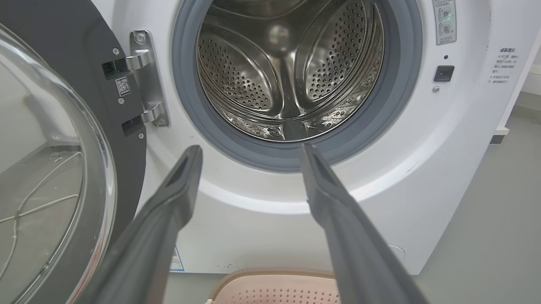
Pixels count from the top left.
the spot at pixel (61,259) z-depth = 9.7 in
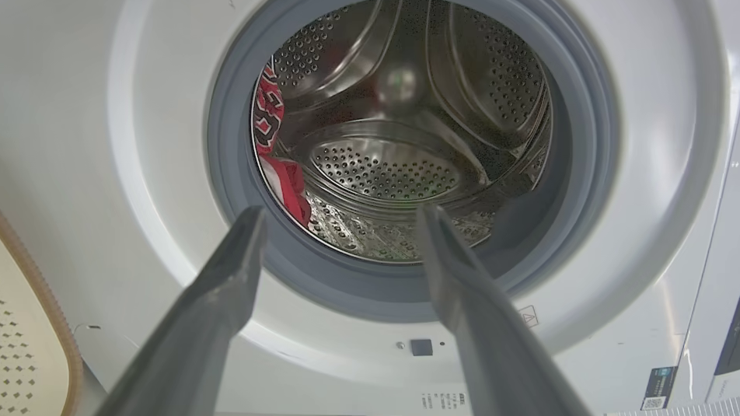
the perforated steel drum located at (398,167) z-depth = 30.0 in
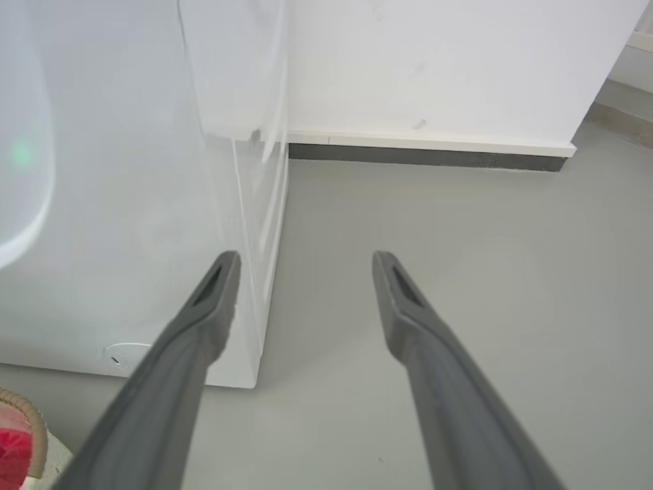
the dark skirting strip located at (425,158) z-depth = 34.2 in
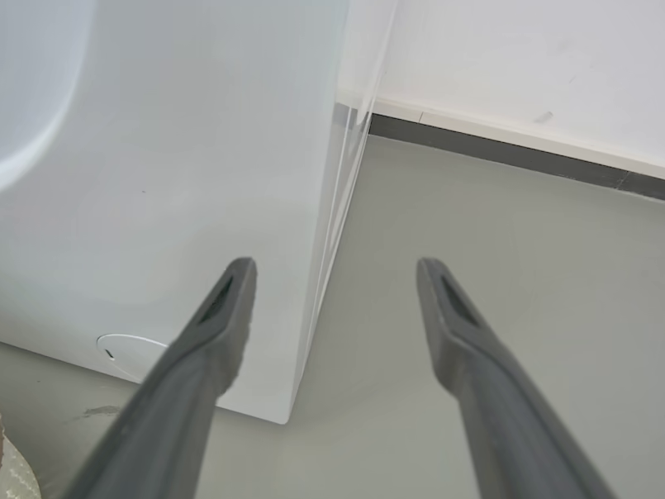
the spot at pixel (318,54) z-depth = 5.1 in
